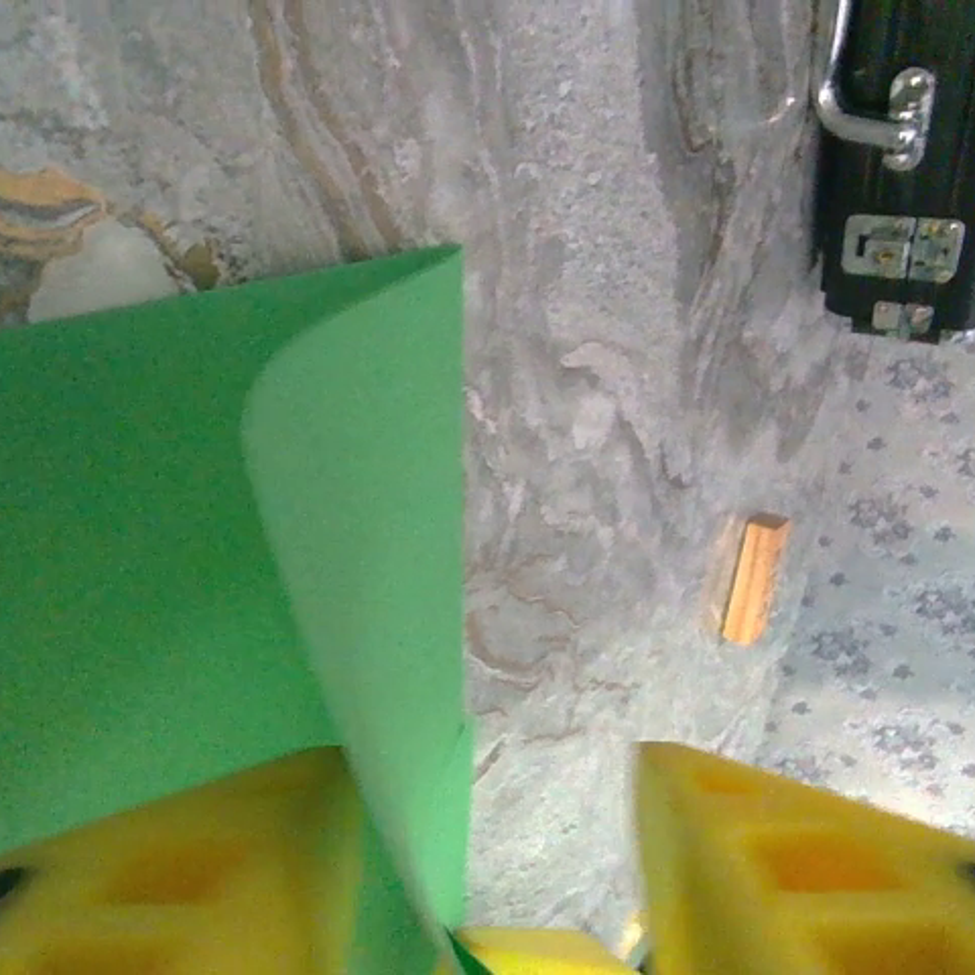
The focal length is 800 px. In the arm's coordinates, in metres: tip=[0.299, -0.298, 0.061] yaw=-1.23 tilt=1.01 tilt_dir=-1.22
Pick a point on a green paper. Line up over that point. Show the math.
Green paper: pixel (70, 604)
Where the gripper would land: (249, 671)
Offset right in the image ≈ -0.020 m
Offset up in the image ≈ 0.021 m
Image right, in the arm's axes = (cos(yaw), sin(yaw)) = (cos(-1.23), sin(-1.23)) = (0.334, -0.942)
Image up, in the arm's axes = (-sin(yaw), cos(yaw)) = (0.942, 0.334)
Move = offset right × image right + offset up × image up = -0.020 × (0.334, -0.942) + 0.021 × (0.942, 0.334) = (0.013, 0.026) m
New position = tip + move = (0.299, -0.298) + (0.013, 0.026) = (0.312, -0.272) m
Distance to move = √(0.013² + 0.026²) = 0.029 m
Lined up to begin with (within 0.02 m)? 0.029 ≥ 0.02, so no
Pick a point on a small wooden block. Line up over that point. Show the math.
Small wooden block: pixel (764, 529)
Where the gripper would land: (249, 671)
Offset right in the image ≈ 0.291 m
Offset up in the image ≈ -0.107 m (measured in the arm's xy plane; from this camera angle, the point appears above the landing spot)
Image right, in the arm's axes = (cos(yaw), sin(yaw)) = (cos(-1.23), sin(-1.23)) = (0.334, -0.942)
Image up, in the arm's axes = (-sin(yaw), cos(yaw)) = (0.942, 0.334)
Move = offset right × image right + offset up × image up = 0.291 × (0.334, -0.942) + (-0.107) × (0.942, 0.334) = (-0.004, -0.310) m
New position = tip + move = (0.299, -0.298) + (-0.004, -0.310) = (0.295, -0.608) m
Distance to move = √((-0.004)² + (-0.310)²) = 0.310 m
Lined up to begin with (within 0.02 m)? 0.310 ≥ 0.02, so no
